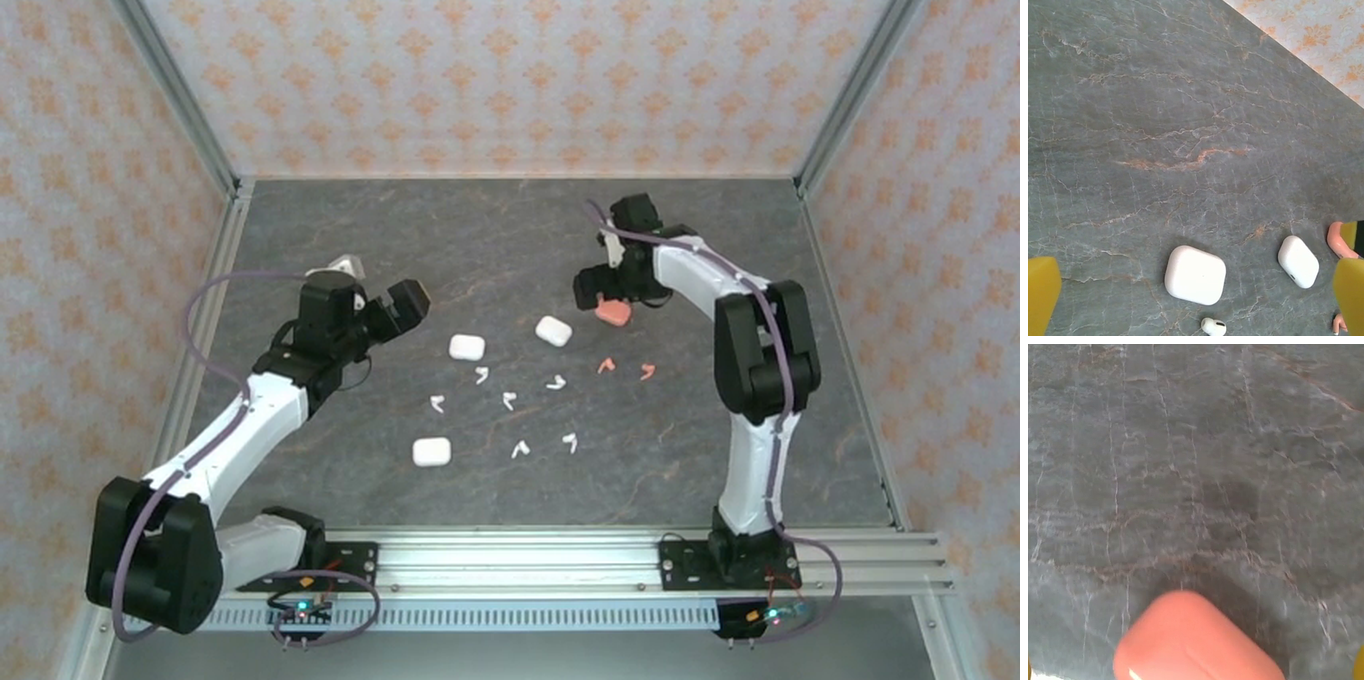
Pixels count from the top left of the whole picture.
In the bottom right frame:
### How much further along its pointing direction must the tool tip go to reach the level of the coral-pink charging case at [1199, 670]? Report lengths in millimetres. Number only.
8

